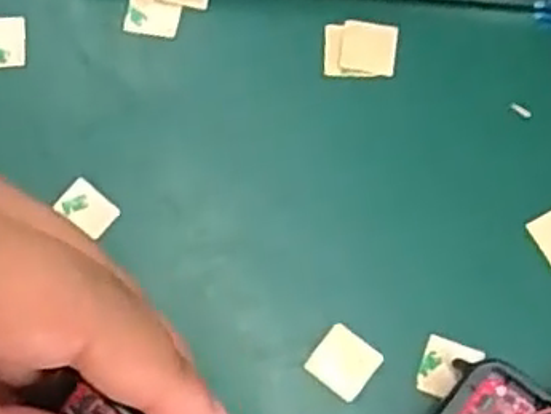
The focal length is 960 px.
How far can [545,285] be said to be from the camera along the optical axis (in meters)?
0.265

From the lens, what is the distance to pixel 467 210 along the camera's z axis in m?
0.269

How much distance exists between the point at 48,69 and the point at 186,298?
77 millimetres

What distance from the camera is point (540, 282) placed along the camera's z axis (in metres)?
0.265

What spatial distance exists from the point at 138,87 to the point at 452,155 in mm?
91

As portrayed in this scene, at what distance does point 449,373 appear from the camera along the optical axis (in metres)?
0.255

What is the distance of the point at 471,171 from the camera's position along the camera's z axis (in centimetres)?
27.1

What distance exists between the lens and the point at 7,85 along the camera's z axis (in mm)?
271

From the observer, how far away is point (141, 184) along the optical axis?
265 mm

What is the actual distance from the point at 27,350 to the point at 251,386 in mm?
83

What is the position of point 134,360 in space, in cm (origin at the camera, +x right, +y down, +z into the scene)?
(-2.9, 3.1, 19.5)

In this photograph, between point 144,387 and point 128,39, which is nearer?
point 144,387

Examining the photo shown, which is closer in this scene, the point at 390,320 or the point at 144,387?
the point at 144,387

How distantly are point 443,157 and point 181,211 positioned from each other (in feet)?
0.244

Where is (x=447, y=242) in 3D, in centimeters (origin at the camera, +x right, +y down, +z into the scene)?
(4.7, 1.0, 26.7)

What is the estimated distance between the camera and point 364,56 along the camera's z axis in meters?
0.276

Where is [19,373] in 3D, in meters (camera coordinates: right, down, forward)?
(-0.061, 0.040, 0.227)

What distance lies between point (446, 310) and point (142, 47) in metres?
0.113

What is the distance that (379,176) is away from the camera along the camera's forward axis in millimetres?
270

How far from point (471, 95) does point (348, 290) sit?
0.066 metres

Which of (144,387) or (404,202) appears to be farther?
(404,202)
